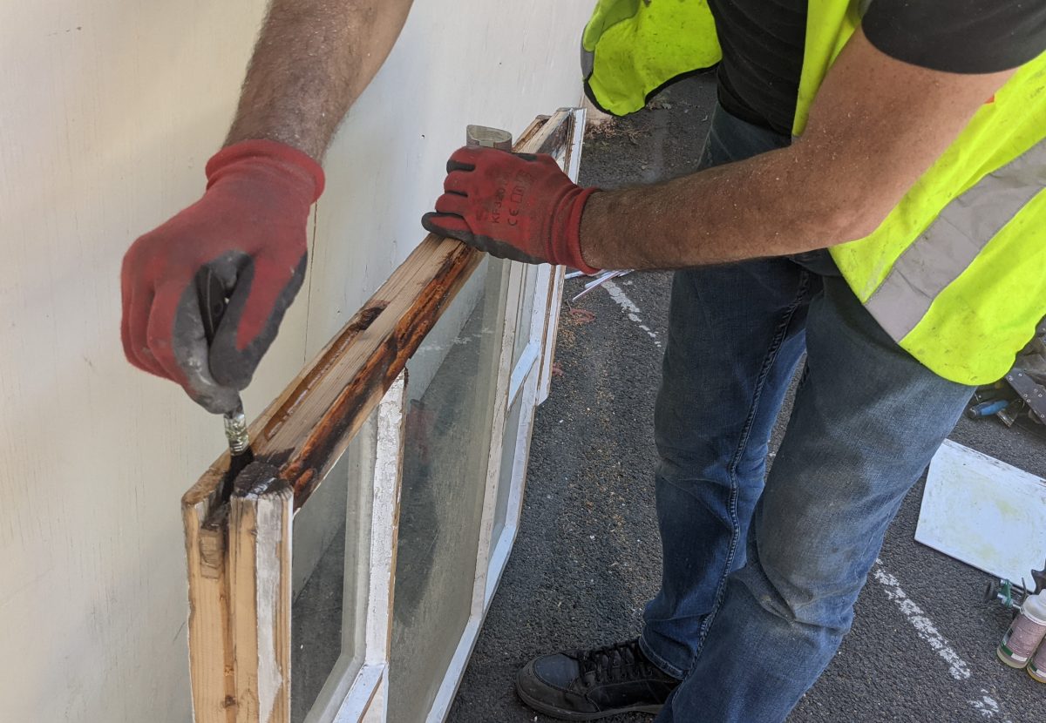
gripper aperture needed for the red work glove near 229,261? 92 mm
